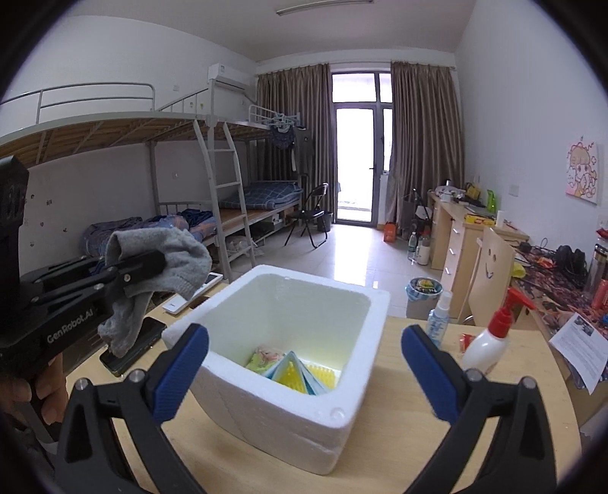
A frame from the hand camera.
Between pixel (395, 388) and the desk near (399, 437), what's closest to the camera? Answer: The desk near (399, 437).
